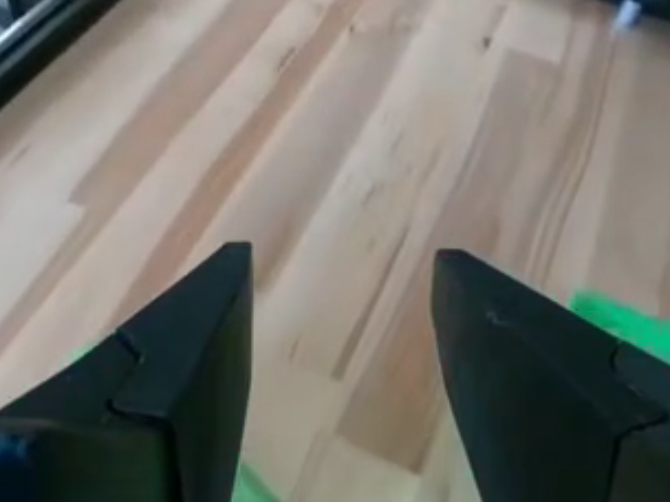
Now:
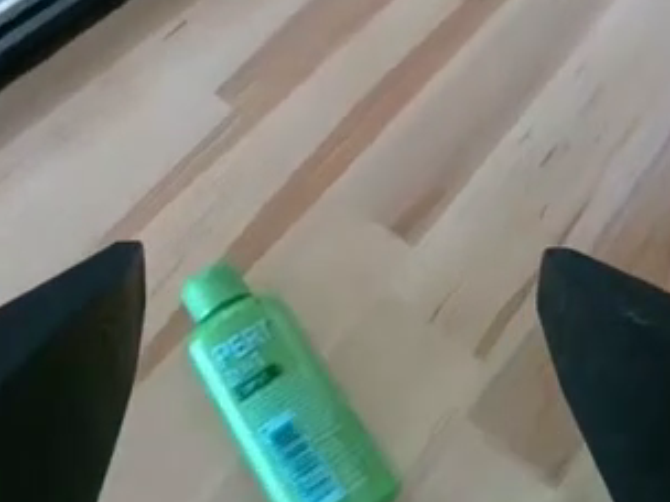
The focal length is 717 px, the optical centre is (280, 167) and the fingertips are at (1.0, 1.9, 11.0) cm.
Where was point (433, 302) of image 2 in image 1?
[289, 341]
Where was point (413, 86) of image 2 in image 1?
[244, 160]
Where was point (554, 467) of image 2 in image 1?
[416, 460]
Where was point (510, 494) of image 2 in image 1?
[380, 493]
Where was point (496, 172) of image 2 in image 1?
[327, 219]
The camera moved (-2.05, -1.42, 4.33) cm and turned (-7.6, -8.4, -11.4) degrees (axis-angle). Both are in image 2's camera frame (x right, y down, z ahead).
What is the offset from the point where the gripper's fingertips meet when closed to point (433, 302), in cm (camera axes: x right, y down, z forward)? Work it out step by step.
Same point in image 1: (289, 341)
Lens distortion: small
With the camera's turn undone = (289, 341) rotated by (7.6, 8.4, 11.4) degrees = (368, 253)
Parallax in x = 368 - 433 = -65 px
Pixels from centre = 368 - 280 = 88 px
Depth = (focal length * move right - pixels from centre * move ahead) / parallax = (717 * (-2.05) - 88 * 4.33) / (-65) = (-1469.85 - 381.04) / (-65) = -1850.89 / (-65) = 28.5 cm
Right of the camera = (x - centre x) * depth / focal length = (433 - 280) * 28.5 / 717 = 6.1 cm
Down from the camera = (y - centre y) * depth / focal length = (302 - 167) * 28.5 / 717 = 5.4 cm
Offset = (right, down, depth) - fingertips = (6.1, 5.4, 28.5) - (1.0, 1.9, 11.0) = (5.1, 3.5, 17.5) cm
Would the fingertips close on that exact spot? no
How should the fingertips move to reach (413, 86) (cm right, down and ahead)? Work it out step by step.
Same point in image 1: (244, 160)
Lens distortion: small
With the camera's turn undone = (244, 160) rotated by (7.6, 8.4, 11.4) degrees = (361, 68)
Parallax in x = 361 - 413 = -52 px
Pixels from centre = 361 - 280 = 81 px
Depth = (focal length * move right - pixels from centre * move ahead) / parallax = (717 * (-2.05) - 81 * 4.33) / (-52) = (-1469.85 - 350.73) / (-52) = -1820.58 / (-52) = 35.0 cm
Right of the camera = (x - centre x) * depth / focal length = (413 - 280) * 35.0 / 717 = 6.5 cm
Down from the camera = (y - centre y) * depth / focal length = (86 - 167) * 35.0 / 717 = -4.0 cm
Offset = (right, down, depth) - fingertips = (6.5, -4.0, 35.0) - (1.0, 1.9, 11.0) = (5.5, -5.9, 24.0) cm
Would the fingertips close on that exact spot? no
